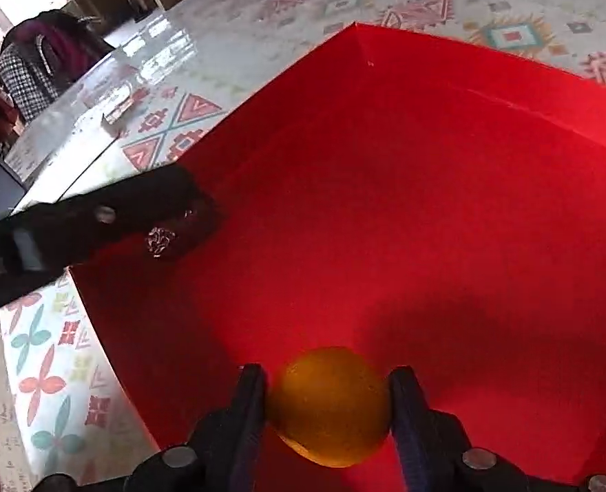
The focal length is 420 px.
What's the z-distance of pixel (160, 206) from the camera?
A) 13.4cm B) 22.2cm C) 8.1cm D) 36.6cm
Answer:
A
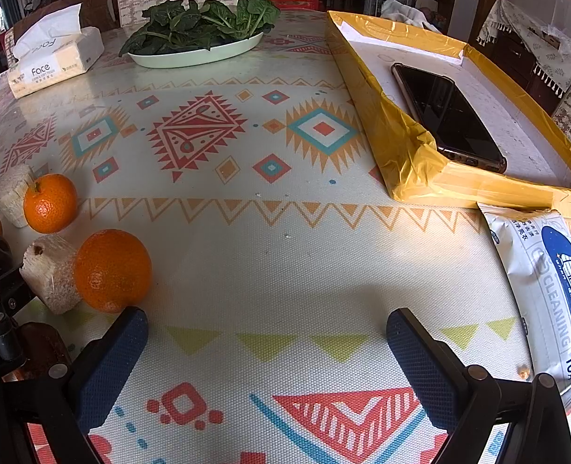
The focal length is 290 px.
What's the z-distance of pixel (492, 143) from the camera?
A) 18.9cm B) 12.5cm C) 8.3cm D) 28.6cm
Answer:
A
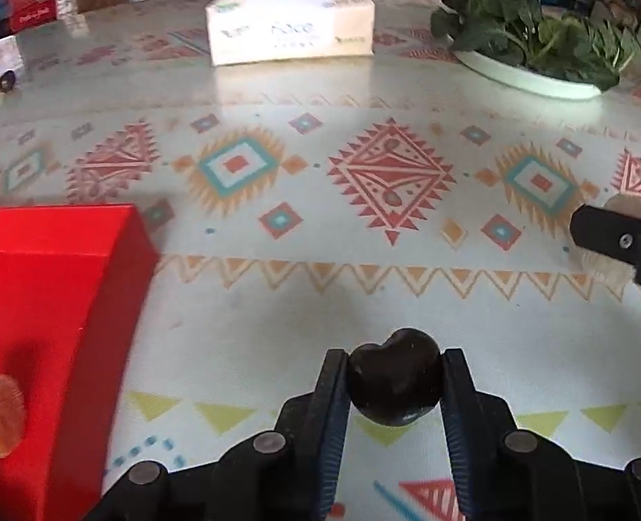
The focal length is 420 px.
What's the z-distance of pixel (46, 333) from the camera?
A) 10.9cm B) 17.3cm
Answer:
B
